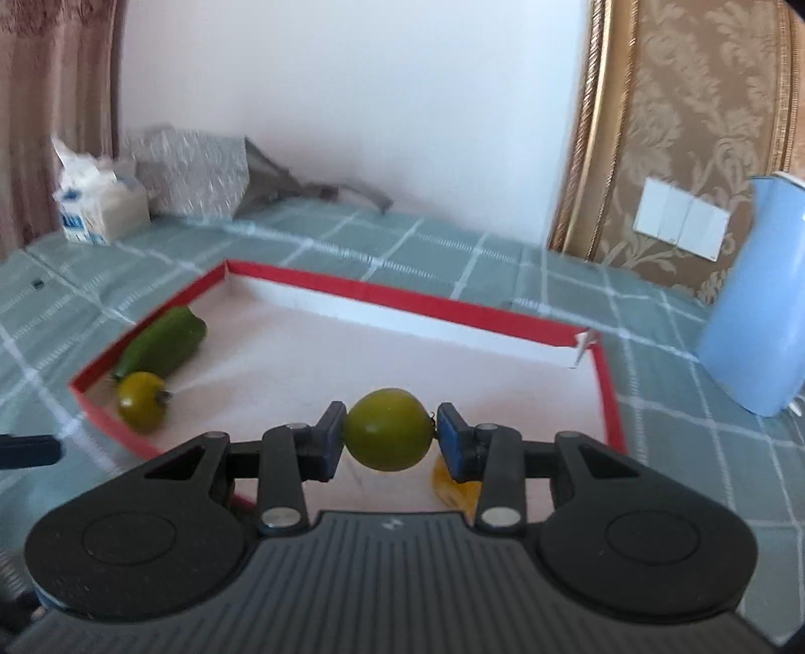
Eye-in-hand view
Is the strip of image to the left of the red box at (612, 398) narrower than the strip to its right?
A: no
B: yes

A: no

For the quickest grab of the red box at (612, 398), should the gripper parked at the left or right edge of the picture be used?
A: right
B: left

A: right

